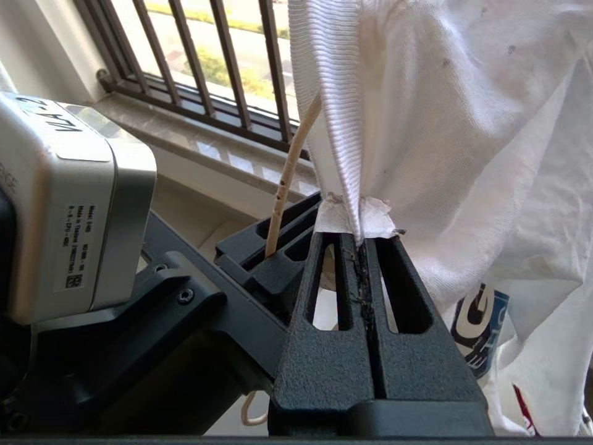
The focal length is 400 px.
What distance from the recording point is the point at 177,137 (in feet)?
3.62

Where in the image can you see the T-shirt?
(476,123)

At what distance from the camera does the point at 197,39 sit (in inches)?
37.73

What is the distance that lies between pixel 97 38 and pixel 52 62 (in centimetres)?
16.1

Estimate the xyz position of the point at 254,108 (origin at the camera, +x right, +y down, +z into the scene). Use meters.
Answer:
(-0.105, -0.291, 1.027)

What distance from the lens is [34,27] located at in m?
1.09

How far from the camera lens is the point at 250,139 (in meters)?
1.03

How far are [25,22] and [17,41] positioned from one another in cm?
5.4

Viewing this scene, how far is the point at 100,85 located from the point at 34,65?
167mm

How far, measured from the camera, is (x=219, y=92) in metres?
1.04

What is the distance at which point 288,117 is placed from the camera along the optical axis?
93.6 centimetres

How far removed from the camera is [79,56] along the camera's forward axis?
1118 millimetres

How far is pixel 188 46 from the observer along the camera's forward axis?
937 millimetres

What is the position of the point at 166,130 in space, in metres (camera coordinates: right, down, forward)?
(-0.359, -0.256, 1.127)
